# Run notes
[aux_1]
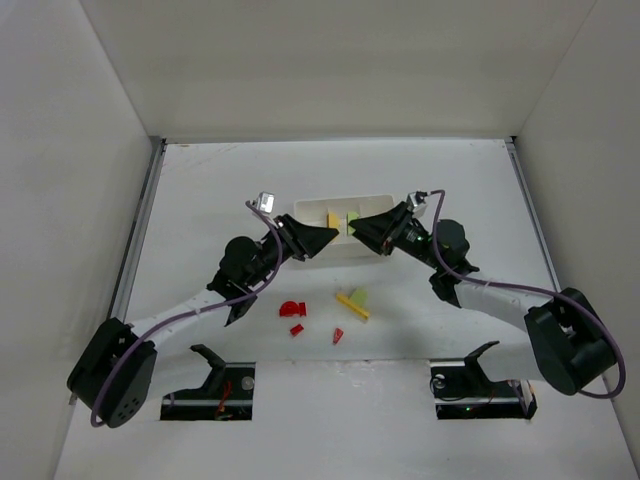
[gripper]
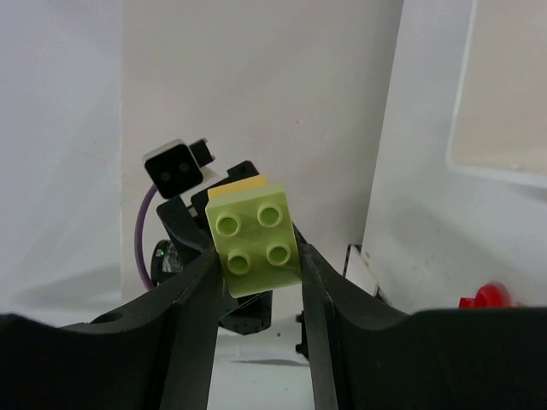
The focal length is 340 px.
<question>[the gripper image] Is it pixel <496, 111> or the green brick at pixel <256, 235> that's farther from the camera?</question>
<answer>pixel <496, 111></answer>
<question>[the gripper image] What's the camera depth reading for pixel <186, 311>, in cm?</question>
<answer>8.3</answer>
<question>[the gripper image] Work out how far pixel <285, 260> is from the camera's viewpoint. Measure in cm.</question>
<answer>13.4</answer>
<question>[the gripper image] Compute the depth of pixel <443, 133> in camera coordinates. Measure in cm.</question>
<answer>44.9</answer>
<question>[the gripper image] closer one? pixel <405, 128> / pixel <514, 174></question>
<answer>pixel <514, 174></answer>
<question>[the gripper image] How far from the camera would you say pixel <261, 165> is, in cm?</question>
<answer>76.9</answer>
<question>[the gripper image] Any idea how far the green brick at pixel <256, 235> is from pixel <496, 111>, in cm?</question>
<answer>22.5</answer>
